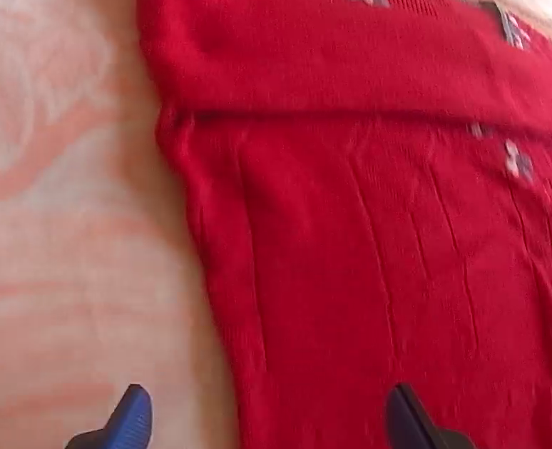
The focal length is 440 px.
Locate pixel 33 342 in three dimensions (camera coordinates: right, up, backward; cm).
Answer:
(-9.6, -4.5, -14.9)

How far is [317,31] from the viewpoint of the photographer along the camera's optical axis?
269 mm

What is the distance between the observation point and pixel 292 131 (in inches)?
8.75

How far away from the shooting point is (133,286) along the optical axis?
0.171 metres

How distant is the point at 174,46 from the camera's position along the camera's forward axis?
0.232 meters

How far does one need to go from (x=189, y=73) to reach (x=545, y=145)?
10.08 inches

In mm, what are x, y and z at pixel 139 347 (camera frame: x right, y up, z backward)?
(-54, -48, -160)

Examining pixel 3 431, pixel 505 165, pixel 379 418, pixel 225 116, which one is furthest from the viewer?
pixel 505 165

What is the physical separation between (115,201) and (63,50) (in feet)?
0.365

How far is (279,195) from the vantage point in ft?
0.661

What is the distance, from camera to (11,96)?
0.647 ft

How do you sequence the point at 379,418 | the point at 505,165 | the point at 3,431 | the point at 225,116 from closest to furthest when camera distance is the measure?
the point at 3,431, the point at 379,418, the point at 225,116, the point at 505,165

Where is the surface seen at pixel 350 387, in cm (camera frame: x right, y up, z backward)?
(3.1, -6.7, -17.1)

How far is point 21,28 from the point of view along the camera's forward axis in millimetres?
221

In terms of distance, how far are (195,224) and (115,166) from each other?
1.96 inches

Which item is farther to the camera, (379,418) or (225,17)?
(225,17)

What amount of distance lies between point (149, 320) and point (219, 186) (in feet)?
0.219

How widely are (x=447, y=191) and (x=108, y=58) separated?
0.204m

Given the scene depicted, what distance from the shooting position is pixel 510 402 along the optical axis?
0.186 metres

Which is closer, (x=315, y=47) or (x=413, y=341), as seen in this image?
(x=413, y=341)

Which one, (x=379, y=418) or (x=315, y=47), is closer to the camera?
(x=379, y=418)

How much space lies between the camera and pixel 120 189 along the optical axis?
0.621 ft

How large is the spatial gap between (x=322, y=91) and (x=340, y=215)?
0.267 feet
